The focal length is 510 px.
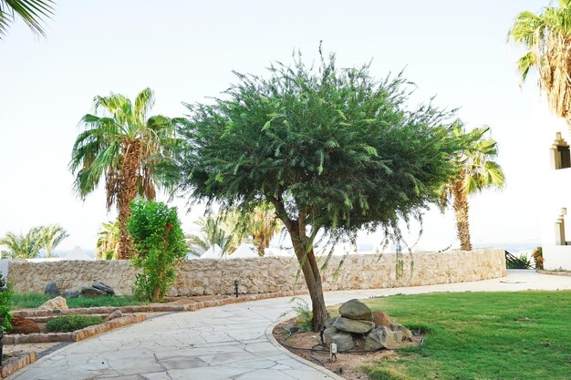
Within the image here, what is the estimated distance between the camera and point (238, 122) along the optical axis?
8398 mm

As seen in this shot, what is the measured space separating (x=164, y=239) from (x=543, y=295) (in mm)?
10787

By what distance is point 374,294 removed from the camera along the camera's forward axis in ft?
57.0

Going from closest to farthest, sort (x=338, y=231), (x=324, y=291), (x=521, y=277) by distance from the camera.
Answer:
(x=338, y=231), (x=324, y=291), (x=521, y=277)

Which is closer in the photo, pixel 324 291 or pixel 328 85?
pixel 328 85

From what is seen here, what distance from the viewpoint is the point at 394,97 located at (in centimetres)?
901

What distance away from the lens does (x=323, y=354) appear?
789 centimetres

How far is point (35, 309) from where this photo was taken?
1338cm

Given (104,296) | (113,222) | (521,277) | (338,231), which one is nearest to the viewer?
(338,231)

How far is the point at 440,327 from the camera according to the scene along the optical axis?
9.24 metres

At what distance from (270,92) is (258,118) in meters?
0.89

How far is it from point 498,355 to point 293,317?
5296mm

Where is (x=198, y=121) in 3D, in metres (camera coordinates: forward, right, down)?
(9.28, -1.58, -1.24)

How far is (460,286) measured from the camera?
65.4 ft

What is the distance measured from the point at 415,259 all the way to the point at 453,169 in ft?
40.4

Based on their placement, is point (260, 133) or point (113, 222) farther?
point (113, 222)

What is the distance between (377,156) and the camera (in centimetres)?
793

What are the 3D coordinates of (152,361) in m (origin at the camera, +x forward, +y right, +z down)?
(7.44, -1.93, 2.50)

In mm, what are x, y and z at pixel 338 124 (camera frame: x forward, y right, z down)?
(7902, 825, -1015)

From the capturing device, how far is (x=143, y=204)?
15258 mm

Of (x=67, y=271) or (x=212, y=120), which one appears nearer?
(x=212, y=120)

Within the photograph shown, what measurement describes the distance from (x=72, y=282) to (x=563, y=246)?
867 inches

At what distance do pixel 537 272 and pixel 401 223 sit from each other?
19729mm
